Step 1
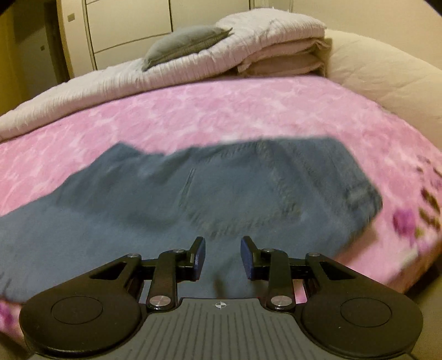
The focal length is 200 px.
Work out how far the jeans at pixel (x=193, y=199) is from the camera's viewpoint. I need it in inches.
10
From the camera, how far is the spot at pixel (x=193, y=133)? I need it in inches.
17
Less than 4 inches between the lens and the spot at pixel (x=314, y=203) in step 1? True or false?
false
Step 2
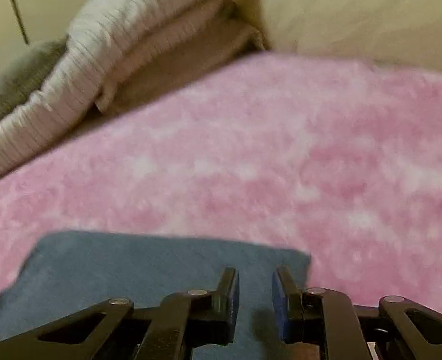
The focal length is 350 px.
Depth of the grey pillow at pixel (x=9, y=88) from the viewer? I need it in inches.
29
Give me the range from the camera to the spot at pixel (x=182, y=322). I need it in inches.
3
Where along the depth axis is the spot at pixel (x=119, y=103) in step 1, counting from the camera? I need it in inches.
26
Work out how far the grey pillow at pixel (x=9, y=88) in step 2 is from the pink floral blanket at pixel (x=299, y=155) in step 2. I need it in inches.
28
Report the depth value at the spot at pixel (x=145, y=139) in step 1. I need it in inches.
17
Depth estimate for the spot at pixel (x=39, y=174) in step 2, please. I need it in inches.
25
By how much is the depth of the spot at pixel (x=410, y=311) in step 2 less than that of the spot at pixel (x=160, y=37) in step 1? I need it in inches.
59
